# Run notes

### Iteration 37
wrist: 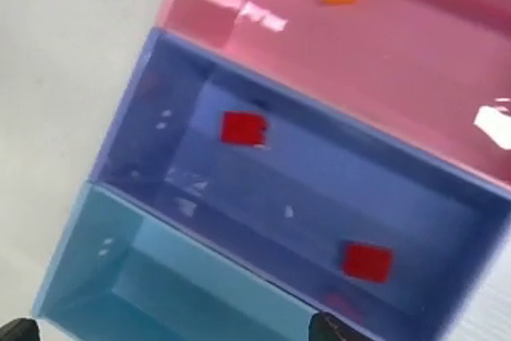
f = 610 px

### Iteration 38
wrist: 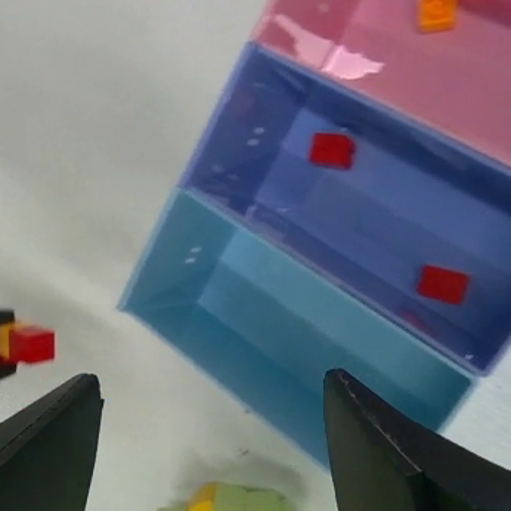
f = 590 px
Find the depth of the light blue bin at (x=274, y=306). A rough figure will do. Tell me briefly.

Close to 14 in.

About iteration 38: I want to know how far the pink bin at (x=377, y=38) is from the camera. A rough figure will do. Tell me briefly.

About 12 in.

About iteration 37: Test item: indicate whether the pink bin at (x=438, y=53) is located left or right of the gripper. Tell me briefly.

Confirmed: right.

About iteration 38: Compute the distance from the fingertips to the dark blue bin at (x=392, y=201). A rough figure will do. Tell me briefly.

About 8 in from the dark blue bin at (x=392, y=201).

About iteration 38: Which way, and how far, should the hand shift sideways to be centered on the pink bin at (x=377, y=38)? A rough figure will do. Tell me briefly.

Close to 3 in right.

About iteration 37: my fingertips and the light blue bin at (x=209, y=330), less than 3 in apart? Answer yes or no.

no

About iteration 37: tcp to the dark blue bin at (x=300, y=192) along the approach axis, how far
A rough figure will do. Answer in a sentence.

That'd be 6 in.

